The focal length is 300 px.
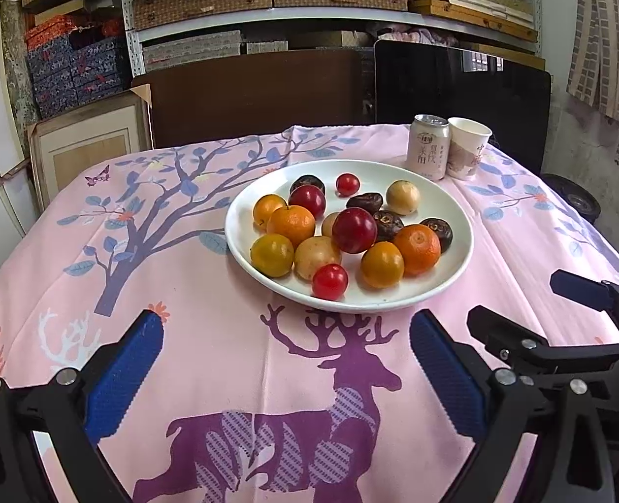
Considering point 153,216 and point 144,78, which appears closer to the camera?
point 153,216

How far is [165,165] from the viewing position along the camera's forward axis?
0.48m

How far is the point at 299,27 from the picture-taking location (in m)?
1.00

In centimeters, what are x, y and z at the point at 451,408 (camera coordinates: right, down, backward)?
(4.4, 4.9, -7.7)

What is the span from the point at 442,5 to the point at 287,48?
0.67 metres

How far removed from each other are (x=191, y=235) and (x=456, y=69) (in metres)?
1.17

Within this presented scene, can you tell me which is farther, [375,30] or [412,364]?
[375,30]

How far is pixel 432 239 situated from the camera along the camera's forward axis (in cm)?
25.5

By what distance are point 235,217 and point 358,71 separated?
3.239 ft

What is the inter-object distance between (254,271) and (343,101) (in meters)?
1.03

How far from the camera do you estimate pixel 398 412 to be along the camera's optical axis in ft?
0.60

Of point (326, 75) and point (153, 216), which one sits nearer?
point (153, 216)

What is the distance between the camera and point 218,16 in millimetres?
814

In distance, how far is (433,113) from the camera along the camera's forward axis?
1.04 meters

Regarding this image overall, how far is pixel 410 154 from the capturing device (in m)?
0.42

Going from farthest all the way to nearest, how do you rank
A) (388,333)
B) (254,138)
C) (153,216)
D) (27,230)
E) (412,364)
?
(27,230) > (254,138) > (153,216) > (388,333) > (412,364)

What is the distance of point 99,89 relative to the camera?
92.5 cm

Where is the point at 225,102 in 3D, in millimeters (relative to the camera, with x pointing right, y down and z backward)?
(-308, -554, -999)

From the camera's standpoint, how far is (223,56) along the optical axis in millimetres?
944

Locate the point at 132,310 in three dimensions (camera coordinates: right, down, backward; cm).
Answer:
(-16.5, 5.8, -24.7)

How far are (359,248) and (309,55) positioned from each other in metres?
1.00

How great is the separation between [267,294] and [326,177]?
199 millimetres

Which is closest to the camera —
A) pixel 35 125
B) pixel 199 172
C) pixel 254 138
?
pixel 199 172
